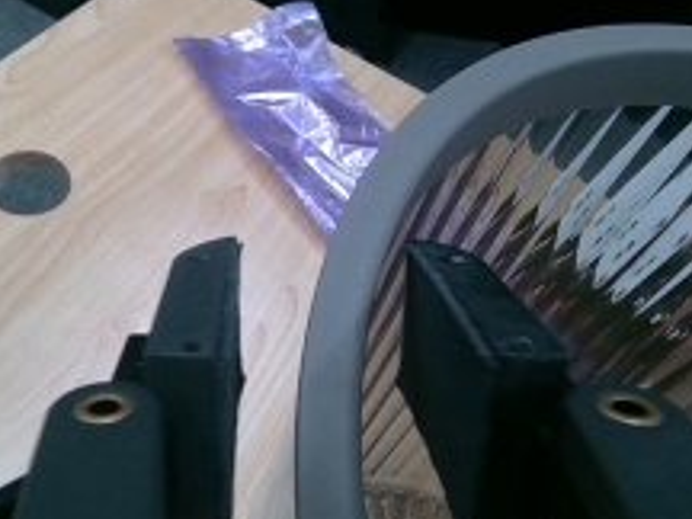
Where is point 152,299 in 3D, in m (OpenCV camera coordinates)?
(-0.106, 0.022, 0.370)

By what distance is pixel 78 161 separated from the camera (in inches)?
16.12

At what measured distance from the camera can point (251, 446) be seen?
0.341m

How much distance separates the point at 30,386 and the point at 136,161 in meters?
0.158

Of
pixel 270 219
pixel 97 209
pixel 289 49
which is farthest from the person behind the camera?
pixel 289 49

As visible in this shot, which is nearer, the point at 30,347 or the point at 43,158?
the point at 30,347

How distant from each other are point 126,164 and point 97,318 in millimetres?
110

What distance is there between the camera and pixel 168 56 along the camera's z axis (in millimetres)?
483

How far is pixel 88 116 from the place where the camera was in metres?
0.431

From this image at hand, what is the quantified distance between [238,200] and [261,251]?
0.131 feet

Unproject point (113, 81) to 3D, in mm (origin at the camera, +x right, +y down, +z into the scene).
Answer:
(-157, -120, 455)

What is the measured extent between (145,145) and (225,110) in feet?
0.208

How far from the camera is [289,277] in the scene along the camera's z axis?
1.329 feet

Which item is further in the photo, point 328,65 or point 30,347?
point 328,65

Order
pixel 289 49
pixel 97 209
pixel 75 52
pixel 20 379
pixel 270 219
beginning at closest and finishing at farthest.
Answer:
pixel 20 379 → pixel 97 209 → pixel 270 219 → pixel 75 52 → pixel 289 49

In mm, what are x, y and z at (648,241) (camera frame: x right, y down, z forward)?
(83, -5, 203)

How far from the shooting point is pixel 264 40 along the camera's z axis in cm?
50.8

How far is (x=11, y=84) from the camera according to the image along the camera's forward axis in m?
0.430

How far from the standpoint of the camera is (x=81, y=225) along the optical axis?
1.262ft

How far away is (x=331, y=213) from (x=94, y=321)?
159 millimetres

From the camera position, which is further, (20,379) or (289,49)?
(289,49)

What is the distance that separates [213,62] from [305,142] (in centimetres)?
9.4

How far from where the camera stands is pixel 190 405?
7.3cm
